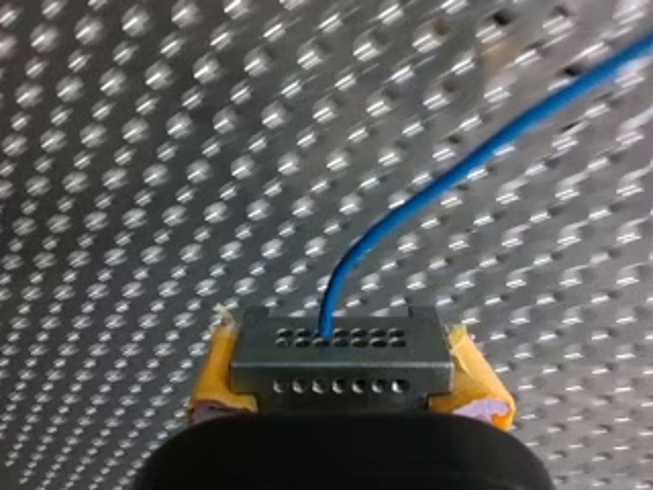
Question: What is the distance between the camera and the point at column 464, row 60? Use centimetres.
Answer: 20.2

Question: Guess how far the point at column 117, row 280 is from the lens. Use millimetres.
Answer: 298

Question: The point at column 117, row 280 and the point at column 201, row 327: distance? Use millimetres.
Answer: 46

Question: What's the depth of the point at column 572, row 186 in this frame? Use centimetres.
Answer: 21.8

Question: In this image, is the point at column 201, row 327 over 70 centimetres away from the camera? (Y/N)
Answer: N.

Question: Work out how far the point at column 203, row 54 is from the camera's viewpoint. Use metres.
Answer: 0.221

